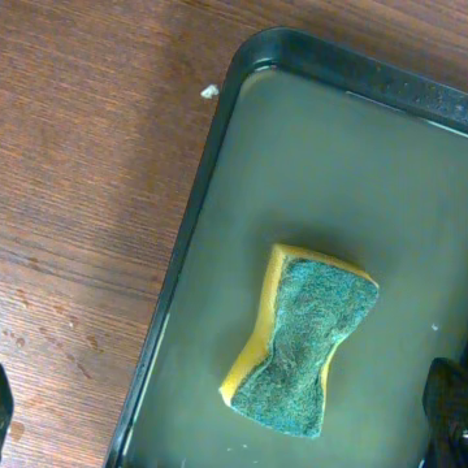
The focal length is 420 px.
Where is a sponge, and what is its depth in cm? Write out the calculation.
Pixel: (319, 294)
Edges: (267, 425), (330, 257)
Apparent size = √((330 - 267)² + (425 - 257)²) = 179 px
Real size ≈ 9.4 cm
Distance from the camera = focal length · real size / apparent size = 420 · 9.4 / 179 = 22.1 cm
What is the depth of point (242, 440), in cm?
24.9
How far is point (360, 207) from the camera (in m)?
0.239
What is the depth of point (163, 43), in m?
0.231
